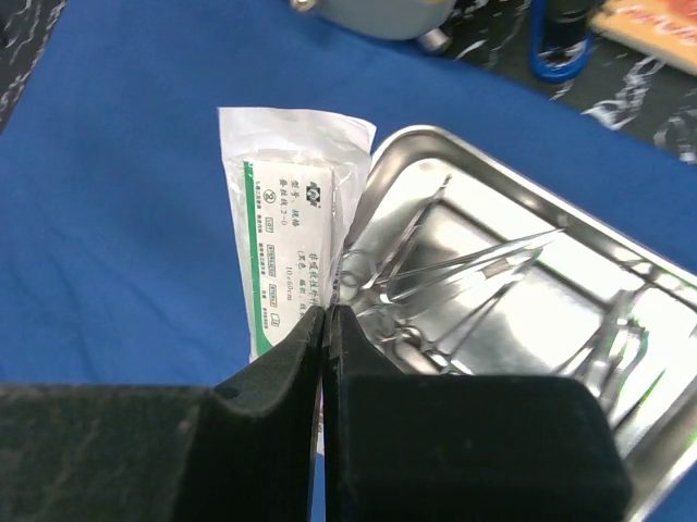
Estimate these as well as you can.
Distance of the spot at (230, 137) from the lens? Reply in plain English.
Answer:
From the lens, the spot at (230, 137) is about 0.136 m away.
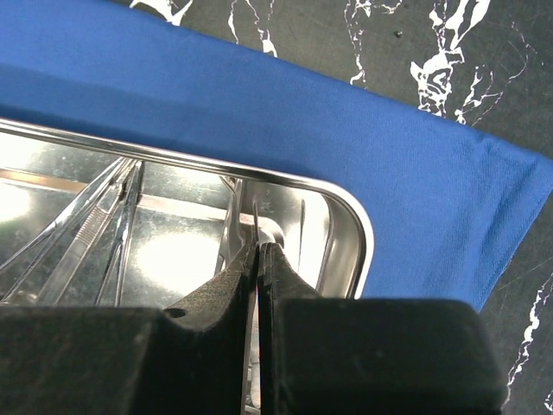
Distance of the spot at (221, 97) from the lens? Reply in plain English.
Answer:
From the lens, the spot at (221, 97) is about 0.168 m away.
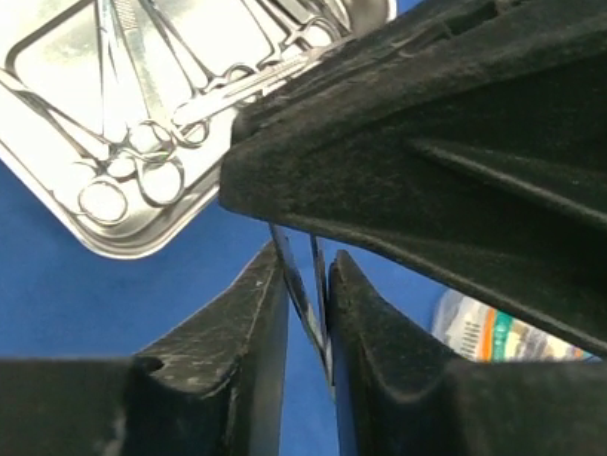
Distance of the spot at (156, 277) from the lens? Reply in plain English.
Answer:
From the lens, the spot at (156, 277) is about 0.335 m away.
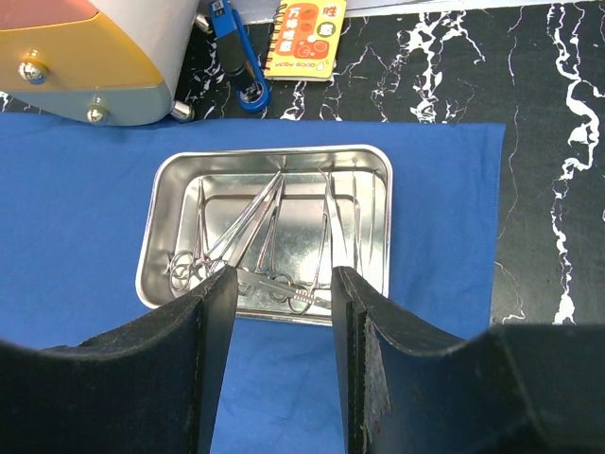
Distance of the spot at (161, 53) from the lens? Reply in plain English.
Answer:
From the lens, the spot at (161, 53) is about 0.342 m away.
